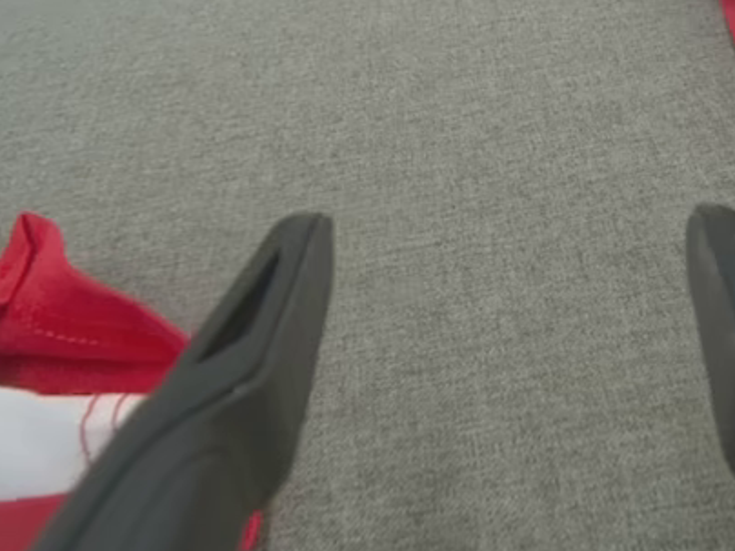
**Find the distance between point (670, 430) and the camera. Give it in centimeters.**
14.9 centimeters.

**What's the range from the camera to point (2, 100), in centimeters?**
29.1 centimeters.

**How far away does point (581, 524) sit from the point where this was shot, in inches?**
5.6 inches.

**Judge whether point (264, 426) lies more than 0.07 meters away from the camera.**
Yes.

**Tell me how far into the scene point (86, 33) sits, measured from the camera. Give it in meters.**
0.316 meters.

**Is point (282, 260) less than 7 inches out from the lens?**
Yes.

